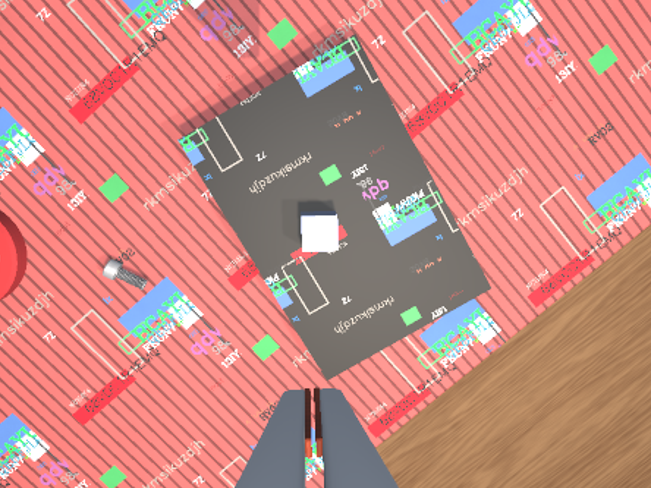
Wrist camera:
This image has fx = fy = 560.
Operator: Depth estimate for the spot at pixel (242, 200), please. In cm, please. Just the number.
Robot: 43.1
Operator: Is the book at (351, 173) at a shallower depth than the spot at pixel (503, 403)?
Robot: Yes.
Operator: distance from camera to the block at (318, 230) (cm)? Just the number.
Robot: 41.0
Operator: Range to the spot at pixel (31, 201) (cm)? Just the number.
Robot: 45.6
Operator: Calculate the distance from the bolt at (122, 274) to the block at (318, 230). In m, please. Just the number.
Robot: 0.174
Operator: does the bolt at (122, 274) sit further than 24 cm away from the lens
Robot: Yes.
